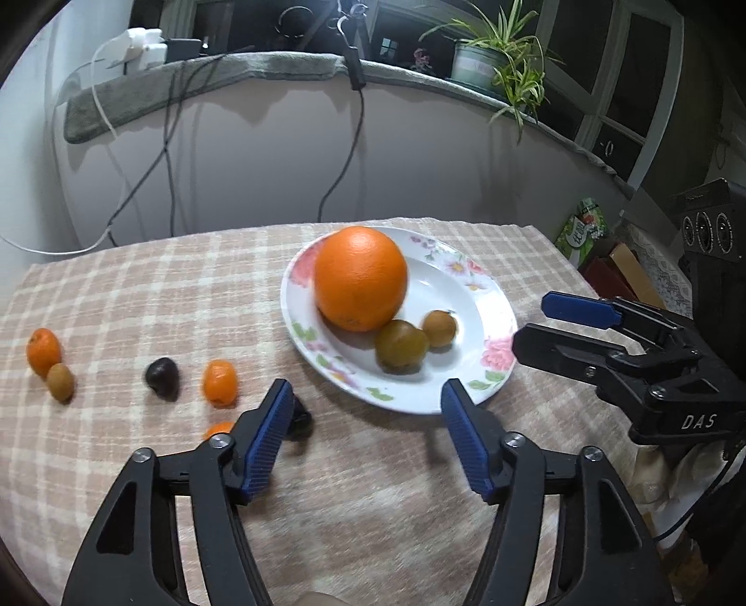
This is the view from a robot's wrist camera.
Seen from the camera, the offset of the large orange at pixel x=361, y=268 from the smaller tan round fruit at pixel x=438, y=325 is 5.3 cm left, 3.5 cm up and 2.7 cm back.
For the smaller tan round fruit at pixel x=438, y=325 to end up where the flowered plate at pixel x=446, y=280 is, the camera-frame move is 2.2 cm right, 3.7 cm up and 5.6 cm forward.
